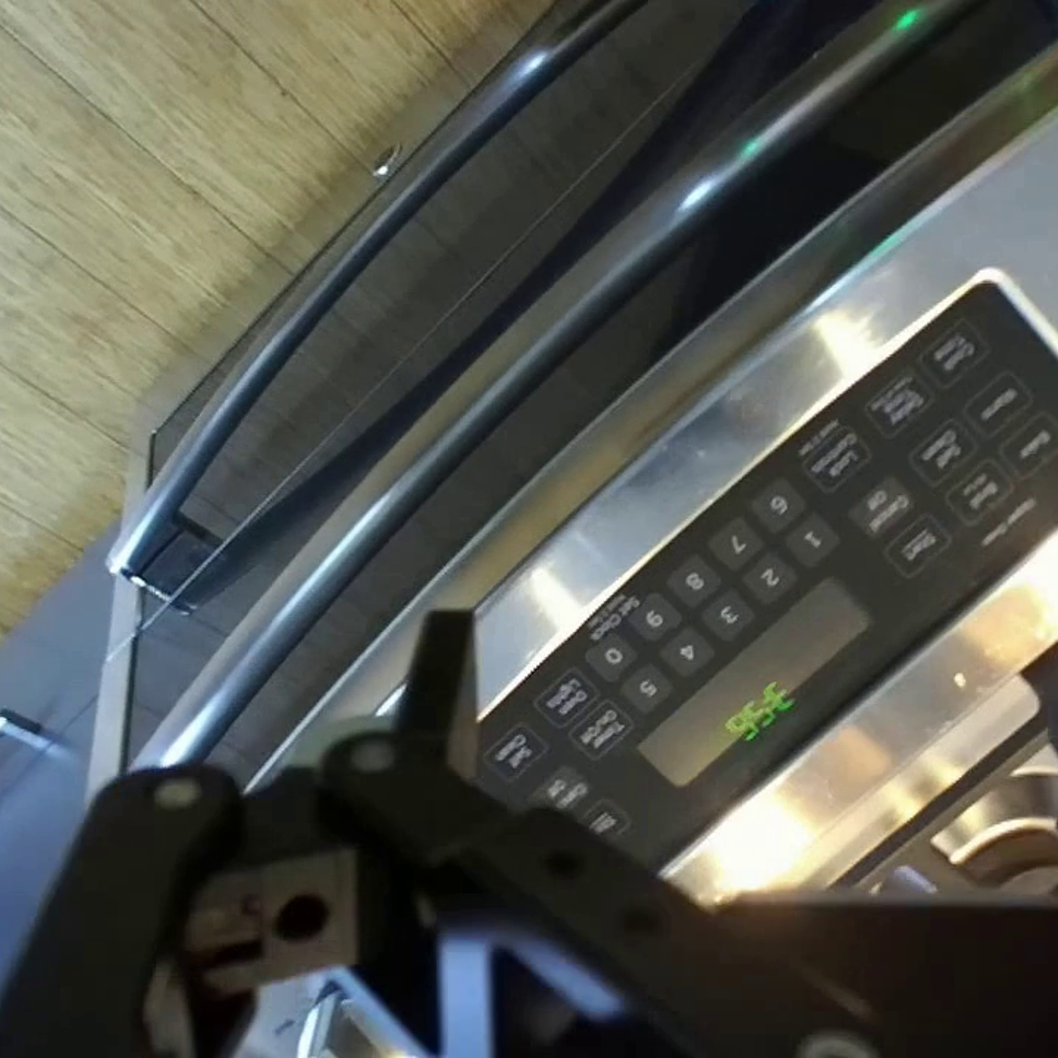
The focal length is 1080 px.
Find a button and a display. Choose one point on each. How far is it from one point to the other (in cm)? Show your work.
Button: pixel (883, 509), depth ≈ 35.5 cm
Display: pixel (739, 703), depth ≈ 37.5 cm
Difference in the image plane ≈ 8.0 cm
Depth difference = 37.5 - 35.5 = 2.0 cm
Straight-line distance = √(difference in the image plane² + depth difference²) = √(8.0² + 2.0²) = 8.2 cm
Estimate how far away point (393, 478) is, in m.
0.46
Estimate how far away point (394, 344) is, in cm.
78.4
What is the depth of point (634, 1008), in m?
0.07
